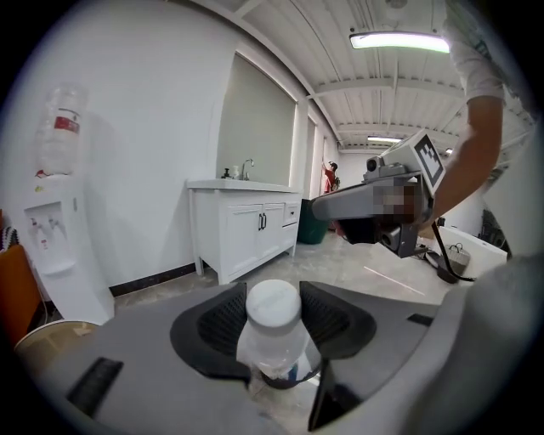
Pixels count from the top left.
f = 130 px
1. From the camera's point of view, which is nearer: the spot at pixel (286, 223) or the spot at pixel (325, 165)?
the spot at pixel (286, 223)
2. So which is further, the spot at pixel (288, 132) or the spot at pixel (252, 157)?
the spot at pixel (288, 132)
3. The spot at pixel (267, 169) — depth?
5.8 feet
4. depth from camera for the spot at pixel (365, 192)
0.4 feet
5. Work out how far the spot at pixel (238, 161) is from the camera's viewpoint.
4.4 feet
